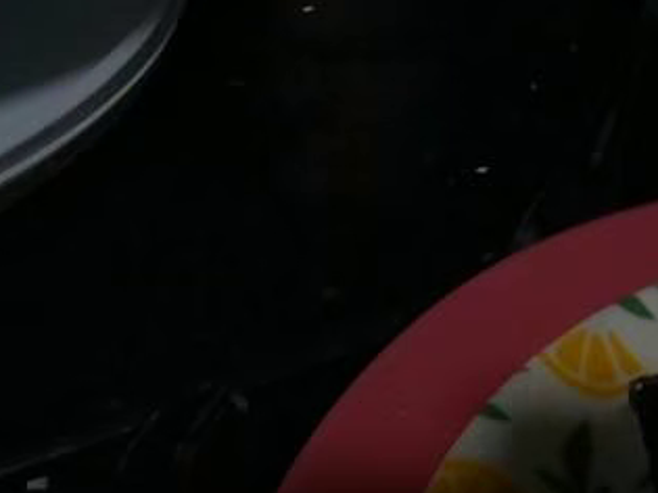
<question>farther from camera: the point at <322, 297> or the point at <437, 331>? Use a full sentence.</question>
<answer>From the camera's viewpoint, the farther of the point at <322, 297> and the point at <437, 331> is the point at <322, 297>.</answer>
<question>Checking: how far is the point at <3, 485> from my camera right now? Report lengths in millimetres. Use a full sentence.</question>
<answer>The point at <3, 485> is at a depth of 126 mm.</answer>
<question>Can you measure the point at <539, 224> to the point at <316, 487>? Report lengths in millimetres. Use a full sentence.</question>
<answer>Taking depth into account, the point at <539, 224> and the point at <316, 487> are 81 mm apart.</answer>
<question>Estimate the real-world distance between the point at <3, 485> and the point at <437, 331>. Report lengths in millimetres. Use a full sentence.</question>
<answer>The straight-line distance between the point at <3, 485> and the point at <437, 331> is 67 mm.</answer>
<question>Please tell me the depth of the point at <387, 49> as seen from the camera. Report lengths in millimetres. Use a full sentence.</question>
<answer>The distance from the camera to the point at <387, 49> is 213 mm.</answer>
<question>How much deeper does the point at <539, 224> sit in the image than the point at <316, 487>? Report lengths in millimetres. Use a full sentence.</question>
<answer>From the camera, the point at <539, 224> is more distant than the point at <316, 487> by 60 mm.</answer>
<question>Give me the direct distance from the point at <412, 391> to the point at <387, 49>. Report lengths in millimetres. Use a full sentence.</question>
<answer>The estimated distance from the point at <387, 49> to the point at <412, 391> is 120 mm.</answer>
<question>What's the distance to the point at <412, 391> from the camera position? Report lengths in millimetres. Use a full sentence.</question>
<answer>The range from the camera to the point at <412, 391> is 116 mm.</answer>
